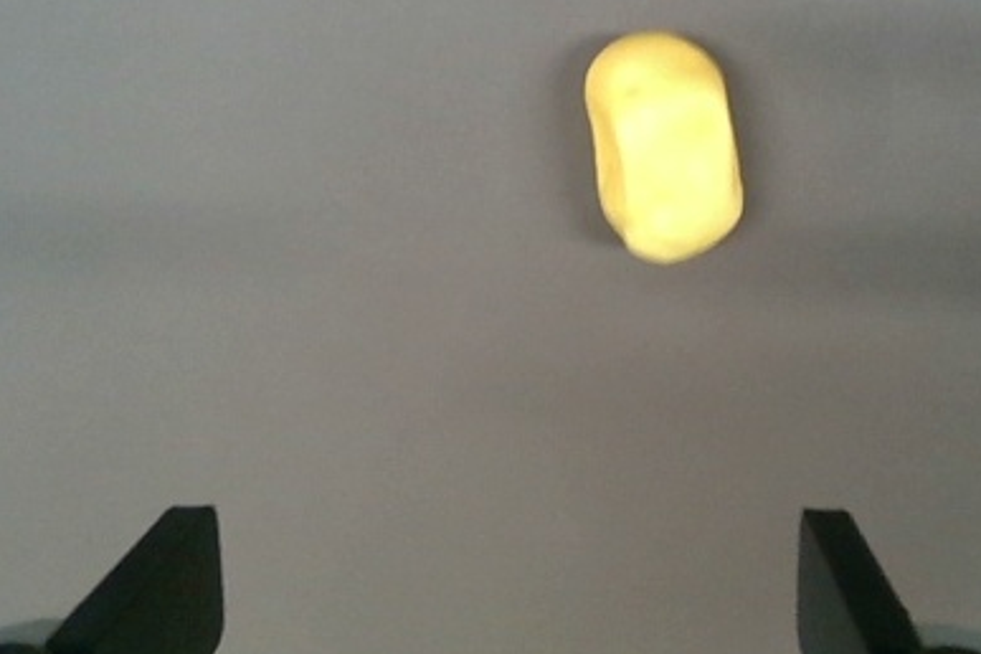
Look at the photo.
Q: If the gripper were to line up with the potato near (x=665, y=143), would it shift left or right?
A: right
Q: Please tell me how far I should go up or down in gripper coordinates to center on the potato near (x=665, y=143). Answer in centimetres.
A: up 6.5
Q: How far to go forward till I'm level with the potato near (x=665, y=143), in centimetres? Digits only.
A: 22.1
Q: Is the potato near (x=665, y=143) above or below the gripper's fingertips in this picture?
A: above
